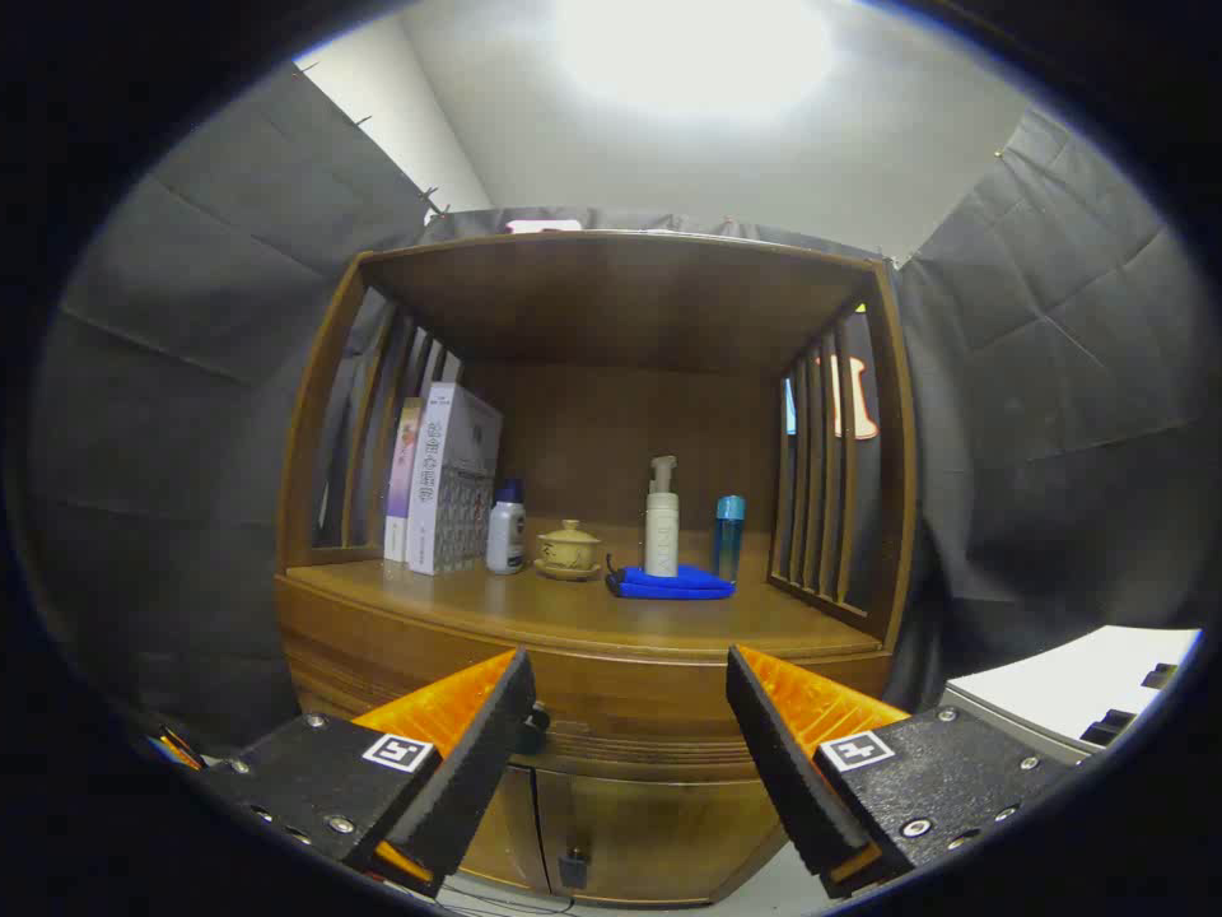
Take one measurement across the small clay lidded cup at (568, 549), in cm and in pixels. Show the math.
Real size: about 8.2 cm
Edge pixels: (537, 547), (601, 553)
Size in the image = sqrt((601 - 537)^2 + (553 - 547)^2) = 64 px
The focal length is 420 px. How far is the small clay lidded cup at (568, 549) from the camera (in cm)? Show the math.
Depth = focal length * real size / size in the image = 420 * 8.2 / 64 = 53.8 cm
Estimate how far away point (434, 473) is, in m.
0.435
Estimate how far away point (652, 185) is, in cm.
171.8
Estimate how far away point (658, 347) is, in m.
0.569
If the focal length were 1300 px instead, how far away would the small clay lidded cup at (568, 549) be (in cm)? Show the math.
Depth = focal length * real size / size in the image = 1300 * 8.2 / 64 = 166.6 cm
